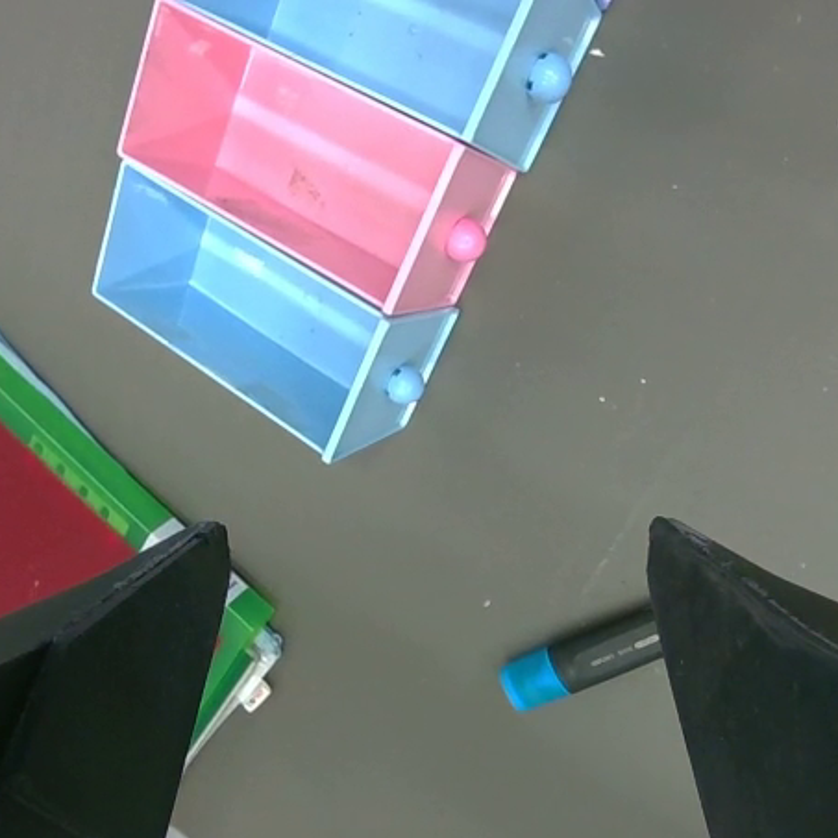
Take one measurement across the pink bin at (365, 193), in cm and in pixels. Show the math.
Physical size ≈ 18.3 cm
Edges: (135, 86), (477, 254)
Size in pixels = √((477 - 135)² + (254 - 86)²) = 381 px
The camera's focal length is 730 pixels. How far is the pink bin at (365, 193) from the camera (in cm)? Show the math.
Depth = focal length · physical size / size in pixels = 730 · 18.3 / 381 = 35.1 cm
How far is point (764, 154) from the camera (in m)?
0.30
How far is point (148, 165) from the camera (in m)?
0.35
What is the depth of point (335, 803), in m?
0.47
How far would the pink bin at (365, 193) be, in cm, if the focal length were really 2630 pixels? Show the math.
Depth = focal length · physical size / size in pixels = 2630 · 18.3 / 381 = 126.3 cm
